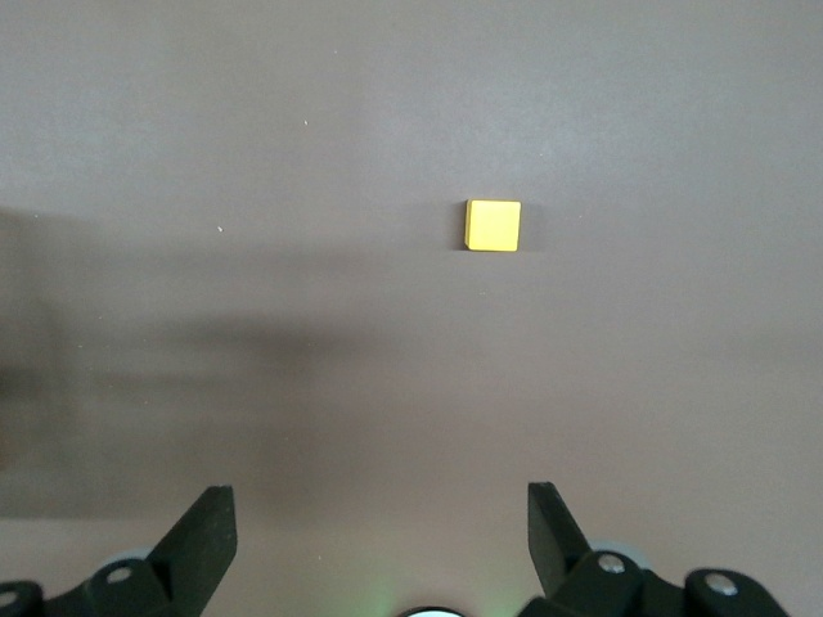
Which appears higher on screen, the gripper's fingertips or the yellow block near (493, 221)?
the yellow block near (493, 221)
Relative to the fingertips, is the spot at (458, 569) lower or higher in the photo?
lower
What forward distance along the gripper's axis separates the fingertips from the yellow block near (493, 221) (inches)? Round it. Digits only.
14
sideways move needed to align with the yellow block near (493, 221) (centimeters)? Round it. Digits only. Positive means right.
9
